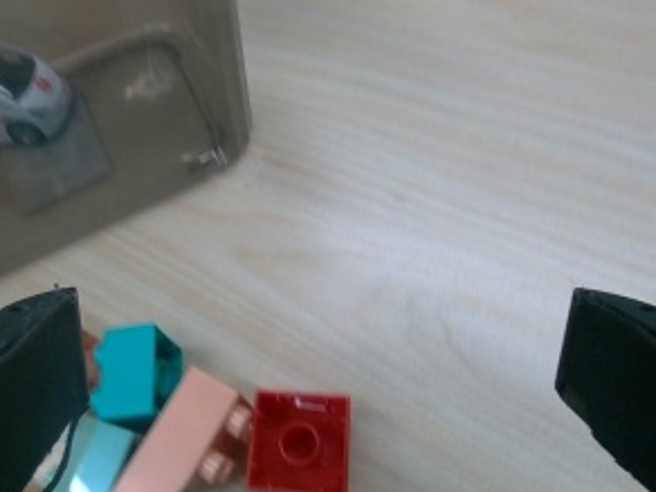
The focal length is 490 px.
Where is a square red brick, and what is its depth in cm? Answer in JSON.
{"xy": [297, 441], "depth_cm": 15.9}
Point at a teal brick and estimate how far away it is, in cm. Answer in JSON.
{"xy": [131, 371], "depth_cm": 16.5}
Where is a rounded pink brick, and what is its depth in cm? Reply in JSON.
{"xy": [176, 441], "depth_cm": 15.3}
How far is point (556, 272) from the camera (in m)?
0.193
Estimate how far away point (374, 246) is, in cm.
20.9
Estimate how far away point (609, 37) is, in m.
0.244
